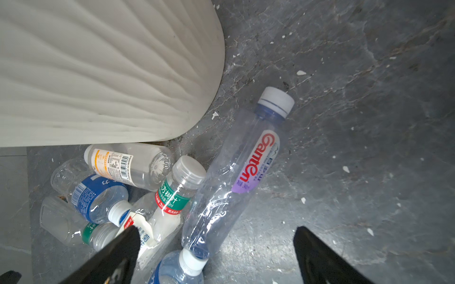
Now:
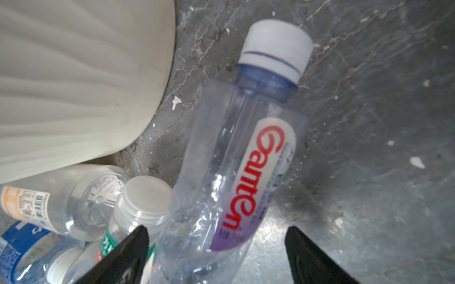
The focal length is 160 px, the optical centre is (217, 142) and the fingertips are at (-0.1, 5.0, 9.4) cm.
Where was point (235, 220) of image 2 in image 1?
[246, 176]
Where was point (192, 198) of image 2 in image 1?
[226, 164]
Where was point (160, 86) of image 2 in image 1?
[208, 104]
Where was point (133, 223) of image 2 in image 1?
[185, 179]
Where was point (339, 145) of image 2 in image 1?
[307, 155]
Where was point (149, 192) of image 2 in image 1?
[193, 165]
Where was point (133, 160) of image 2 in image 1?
[177, 147]
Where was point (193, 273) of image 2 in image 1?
[219, 206]
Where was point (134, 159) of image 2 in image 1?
[179, 147]
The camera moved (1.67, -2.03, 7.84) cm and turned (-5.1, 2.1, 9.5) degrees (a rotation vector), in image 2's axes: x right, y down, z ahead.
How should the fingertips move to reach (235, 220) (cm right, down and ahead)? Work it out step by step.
Same point in image 1: (246, 176)
Lens distortion: small
With the camera's turn undone = (246, 176) rotated by (5.1, -2.1, -9.5) degrees = (244, 157)
Parallax in y = 157 − 220 = -63 px
Pixels from centre = 157 − 142 = 15 px
Depth = (focal length × move down − pixels from centre × move ahead) ÷ parallax = (160 × (-2.03) − 15 × 7.84) ÷ (-63) = (-324.8 − 117.6) ÷ (-63) = -442.4 ÷ (-63) = 7.0 cm
Right of the camera ≈ 0.8 cm
Down from the camera ≈ 3.2 cm
Offset = (right, down, depth) − fingertips = (0.8, 3.2, 7.0) − (-0.1, 5.0, 9.4) = (0.9, -1.8, -2.4) cm
Would closing now pinch that exact spot? no
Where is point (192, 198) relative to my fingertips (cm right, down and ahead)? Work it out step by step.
Same point in image 1: (226, 164)
Lens distortion: small
With the camera's turn undone = (226, 164) rotated by (5.1, -2.1, -9.5) degrees = (222, 148)
Parallax in y = 148 − 198 = -50 px
Pixels from centre = 148 − 142 = 6 px
Depth = (focal length × move down − pixels from centre × move ahead) ÷ parallax = (160 × (-2.03) − 6 × 7.84) ÷ (-50) = (-324.8 − 47.04) ÷ (-50) = -371.84 ÷ (-50) = 7.4 cm
Right of the camera = (x − centre x) × depth ÷ focal length = (192 − 217) × 7.4 ÷ 160 = -1.2 cm
Down from the camera = (y − centre y) × depth ÷ focal length = (198 − 142) × 7.4 ÷ 160 = 2.6 cm
Offset = (right, down, depth) − fingertips = (-1.2, 2.6, 7.4) − (-0.1, 5.0, 9.4) = (-1.1, -2.4, -2.0) cm
Would closing now pinch that exact spot? no
